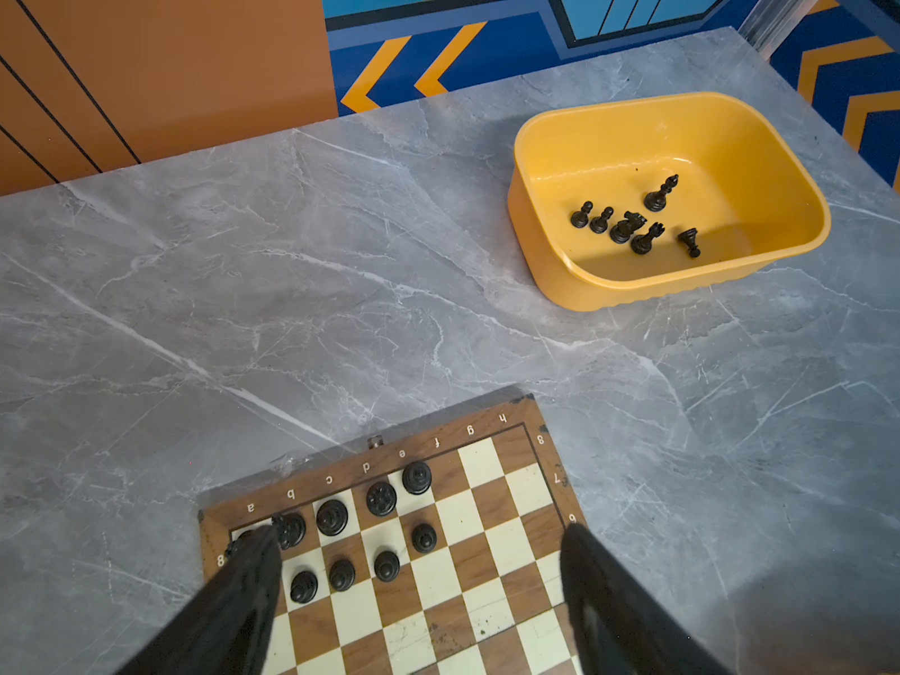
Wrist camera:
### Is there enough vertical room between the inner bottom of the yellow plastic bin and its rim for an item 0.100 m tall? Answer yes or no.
no

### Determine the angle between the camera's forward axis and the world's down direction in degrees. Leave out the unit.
23

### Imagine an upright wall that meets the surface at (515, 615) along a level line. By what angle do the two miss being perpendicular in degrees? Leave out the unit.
1

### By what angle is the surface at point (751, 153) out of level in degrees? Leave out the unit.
85

